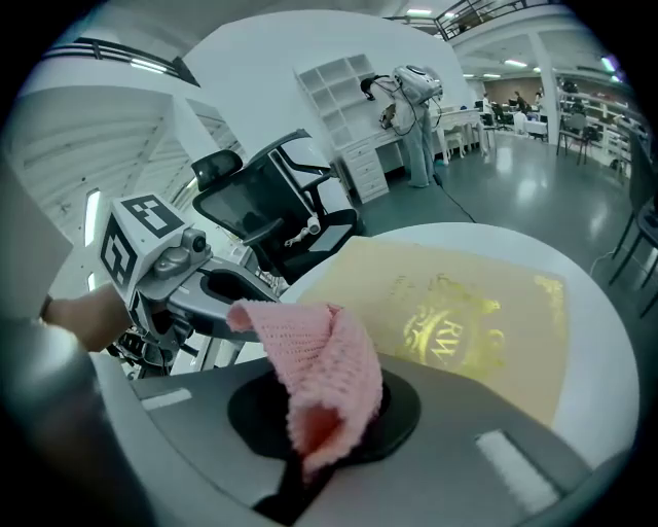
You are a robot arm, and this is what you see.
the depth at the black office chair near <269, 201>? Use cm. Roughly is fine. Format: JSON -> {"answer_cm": 101}
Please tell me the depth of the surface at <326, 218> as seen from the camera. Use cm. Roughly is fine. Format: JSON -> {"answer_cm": 101}
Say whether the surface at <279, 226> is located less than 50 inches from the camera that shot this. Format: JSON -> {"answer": true}
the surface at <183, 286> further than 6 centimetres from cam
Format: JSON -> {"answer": true}
